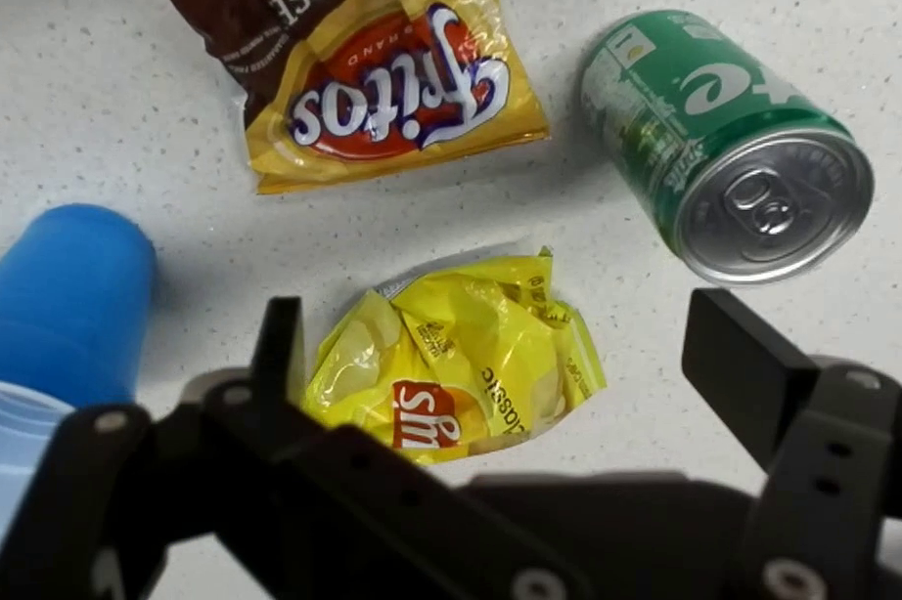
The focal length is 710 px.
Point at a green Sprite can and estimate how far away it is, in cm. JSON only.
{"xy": [706, 111], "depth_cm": 20.6}
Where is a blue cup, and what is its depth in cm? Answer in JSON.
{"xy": [62, 308], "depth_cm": 24.8}
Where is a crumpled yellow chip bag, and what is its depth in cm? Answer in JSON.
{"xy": [462, 355], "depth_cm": 33.3}
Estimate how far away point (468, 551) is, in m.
0.073
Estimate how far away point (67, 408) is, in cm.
21.3
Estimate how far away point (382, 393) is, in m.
0.334
